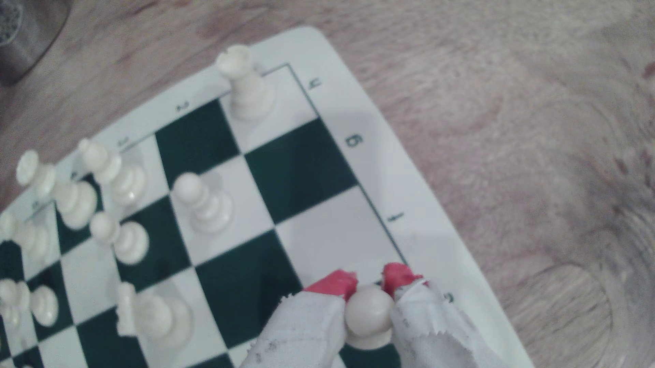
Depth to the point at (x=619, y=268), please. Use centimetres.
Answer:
14.1
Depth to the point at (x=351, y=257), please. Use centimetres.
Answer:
15.6
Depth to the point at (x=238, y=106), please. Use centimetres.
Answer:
17.8
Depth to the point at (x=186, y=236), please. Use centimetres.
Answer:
16.4
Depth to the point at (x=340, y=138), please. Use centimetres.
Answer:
17.7
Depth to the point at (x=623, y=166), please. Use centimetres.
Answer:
16.0
